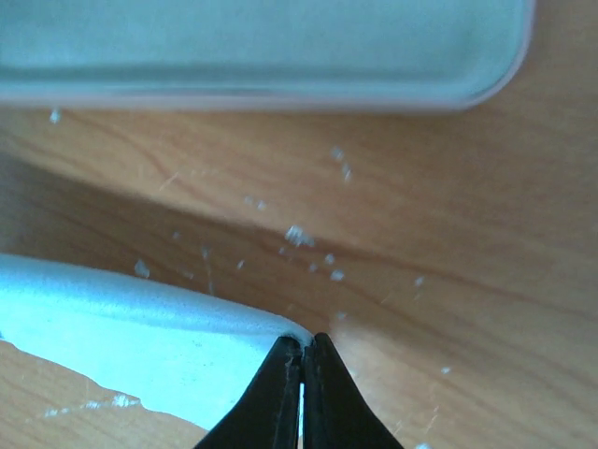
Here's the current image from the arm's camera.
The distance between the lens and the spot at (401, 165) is 104 mm.
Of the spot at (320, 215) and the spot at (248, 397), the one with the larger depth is the spot at (320, 215).
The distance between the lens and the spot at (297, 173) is 110 mm.
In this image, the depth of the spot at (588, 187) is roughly 96 mm.
